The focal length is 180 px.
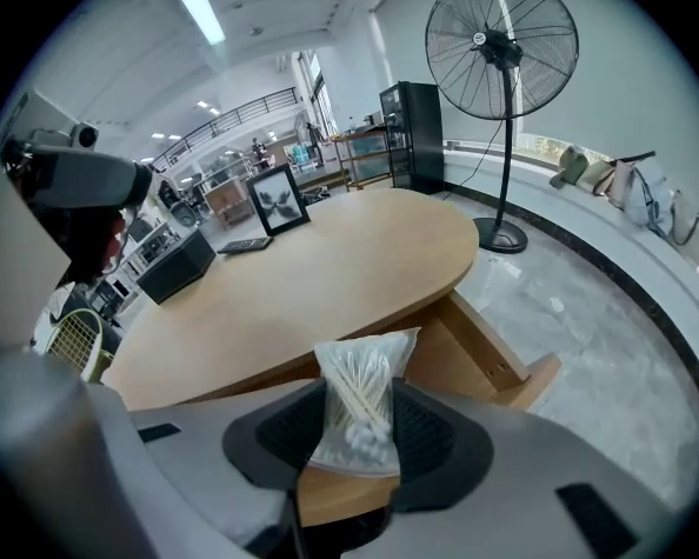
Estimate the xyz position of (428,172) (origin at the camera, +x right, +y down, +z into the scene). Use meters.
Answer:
(0.775, -1.083, 1.522)

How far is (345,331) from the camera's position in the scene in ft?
0.527

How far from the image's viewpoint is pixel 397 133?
1382 millimetres

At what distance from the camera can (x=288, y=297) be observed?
22.3 centimetres

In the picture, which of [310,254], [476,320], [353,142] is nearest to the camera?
[476,320]

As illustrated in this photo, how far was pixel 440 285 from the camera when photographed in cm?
17.2

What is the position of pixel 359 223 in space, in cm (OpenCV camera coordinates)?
(1.9, -11.2, 34.0)

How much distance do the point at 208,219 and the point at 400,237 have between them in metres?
4.086

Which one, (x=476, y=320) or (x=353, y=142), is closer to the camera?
(x=476, y=320)

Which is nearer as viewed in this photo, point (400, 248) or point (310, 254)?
point (400, 248)

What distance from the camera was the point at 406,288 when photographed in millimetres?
182

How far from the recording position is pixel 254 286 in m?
0.269

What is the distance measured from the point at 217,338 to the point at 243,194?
3586 mm

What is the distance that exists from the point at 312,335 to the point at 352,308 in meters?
0.048

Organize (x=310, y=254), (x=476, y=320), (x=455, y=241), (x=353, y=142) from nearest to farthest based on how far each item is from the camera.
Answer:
(x=476, y=320) → (x=455, y=241) → (x=310, y=254) → (x=353, y=142)

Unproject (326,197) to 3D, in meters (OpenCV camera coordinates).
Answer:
(-0.329, -1.154, 2.360)

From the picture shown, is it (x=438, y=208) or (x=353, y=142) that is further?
(x=353, y=142)

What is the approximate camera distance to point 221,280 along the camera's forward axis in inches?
12.94

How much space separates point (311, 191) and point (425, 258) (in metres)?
3.137

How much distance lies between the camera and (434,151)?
1.397 metres

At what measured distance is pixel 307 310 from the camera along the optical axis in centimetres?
19.6

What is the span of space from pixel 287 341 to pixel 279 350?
1.1 centimetres

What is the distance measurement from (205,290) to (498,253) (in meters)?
1.261
